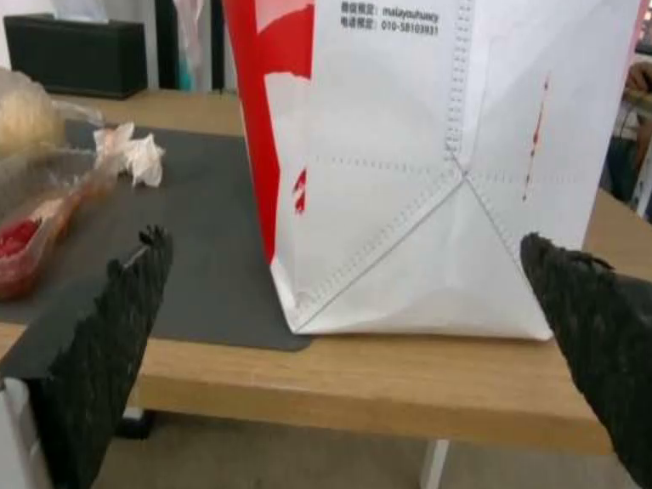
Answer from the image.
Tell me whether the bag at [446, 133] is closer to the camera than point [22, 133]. Yes
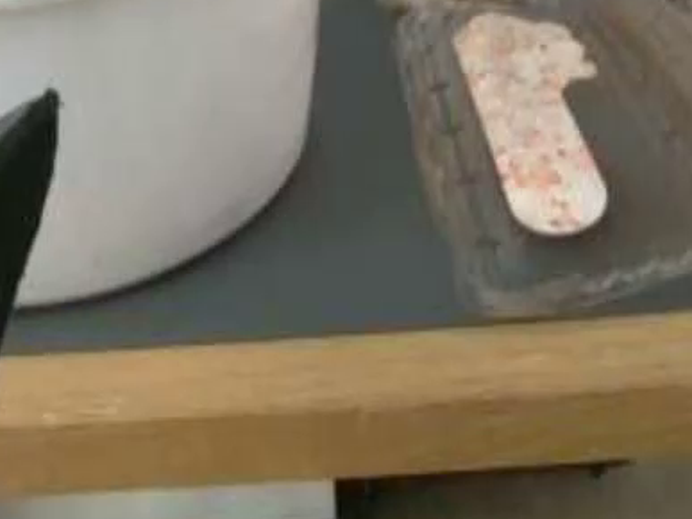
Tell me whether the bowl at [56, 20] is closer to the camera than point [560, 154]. Yes
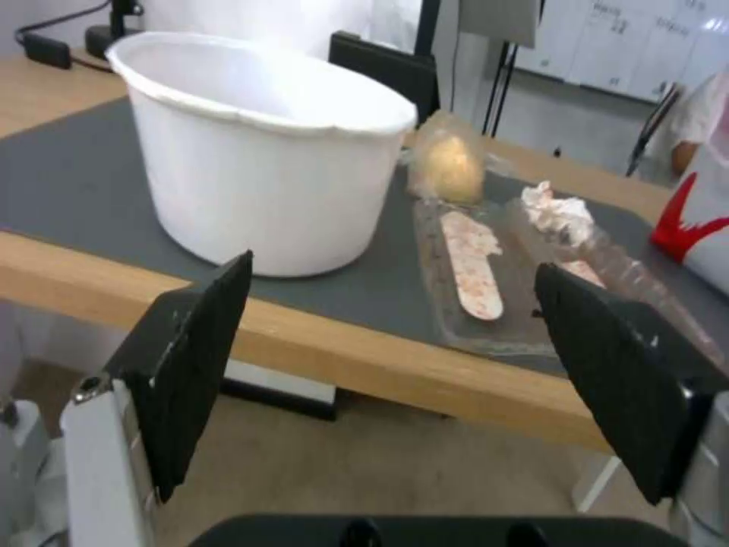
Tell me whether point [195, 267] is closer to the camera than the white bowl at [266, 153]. No
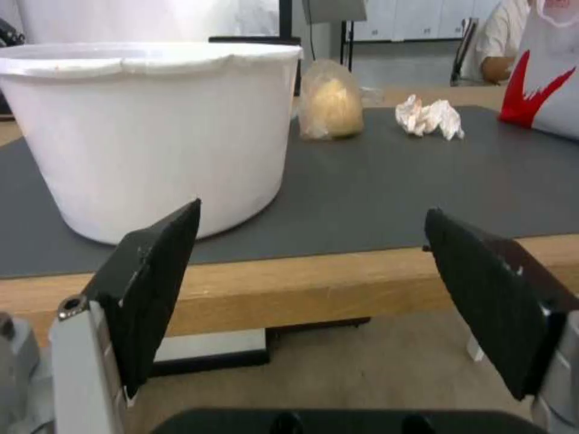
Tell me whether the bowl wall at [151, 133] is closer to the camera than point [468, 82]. Yes
